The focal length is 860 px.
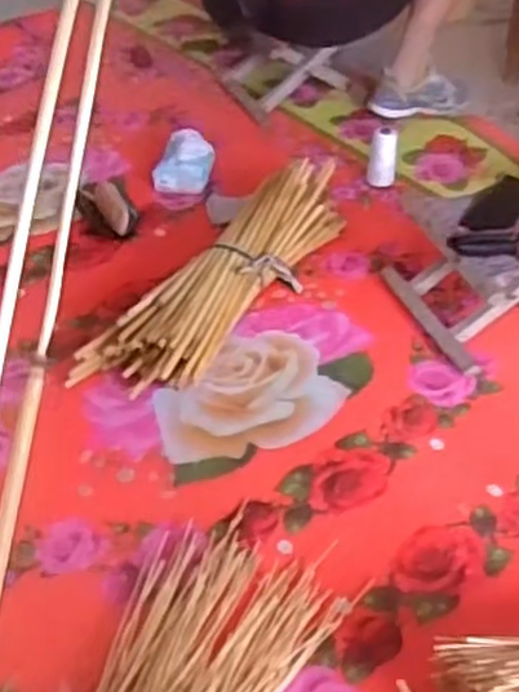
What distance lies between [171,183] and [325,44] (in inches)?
23.64

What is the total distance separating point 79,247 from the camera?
1.620m

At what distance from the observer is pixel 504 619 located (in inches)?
40.39

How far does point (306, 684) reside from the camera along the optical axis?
0.950 m

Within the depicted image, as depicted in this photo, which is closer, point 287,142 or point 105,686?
point 105,686

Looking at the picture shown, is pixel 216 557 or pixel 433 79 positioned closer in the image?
pixel 216 557

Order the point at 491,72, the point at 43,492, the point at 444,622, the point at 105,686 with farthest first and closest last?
the point at 491,72
the point at 43,492
the point at 444,622
the point at 105,686

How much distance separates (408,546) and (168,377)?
42.9cm

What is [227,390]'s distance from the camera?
1.308 metres

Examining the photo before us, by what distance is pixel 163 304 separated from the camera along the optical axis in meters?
1.311

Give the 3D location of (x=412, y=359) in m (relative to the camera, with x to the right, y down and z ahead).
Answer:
(0.245, 0.022, 1.383)

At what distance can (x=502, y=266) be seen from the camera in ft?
4.309

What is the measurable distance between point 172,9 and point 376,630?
1941mm

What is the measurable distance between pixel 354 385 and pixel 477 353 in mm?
212

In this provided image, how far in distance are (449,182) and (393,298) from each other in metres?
0.450

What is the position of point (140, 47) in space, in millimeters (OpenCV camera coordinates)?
(-293, -730, 2233)

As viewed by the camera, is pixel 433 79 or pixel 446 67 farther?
pixel 446 67

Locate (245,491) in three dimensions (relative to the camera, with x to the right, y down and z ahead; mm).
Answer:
(-19, 198, 1164)

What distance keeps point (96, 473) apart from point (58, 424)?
11.6 centimetres

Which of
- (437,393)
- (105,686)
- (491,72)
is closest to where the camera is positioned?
(105,686)

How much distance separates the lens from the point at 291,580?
1045 millimetres

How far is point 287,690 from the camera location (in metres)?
0.944

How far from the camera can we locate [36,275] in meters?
1.549
